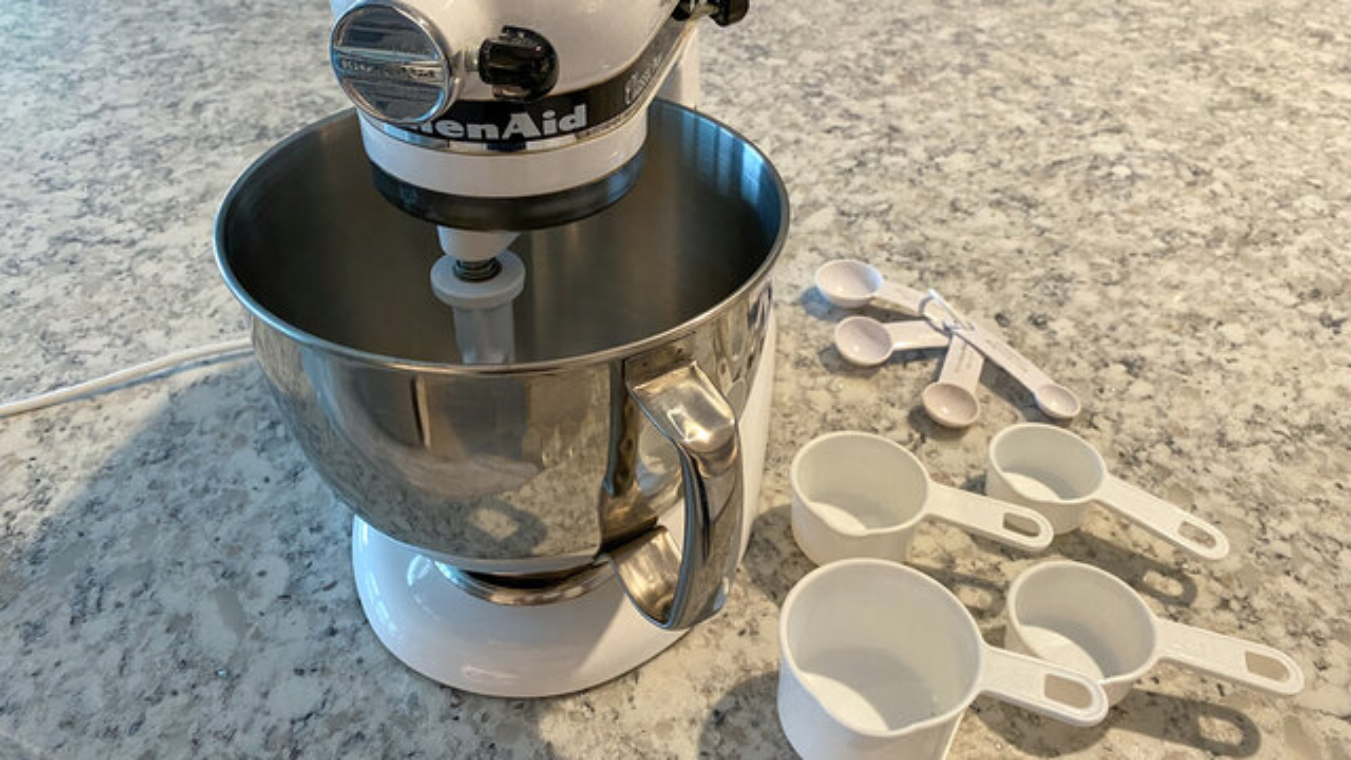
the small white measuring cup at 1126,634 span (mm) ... 141
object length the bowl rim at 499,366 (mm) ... 202
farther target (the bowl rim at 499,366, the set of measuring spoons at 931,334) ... set of measuring spoons
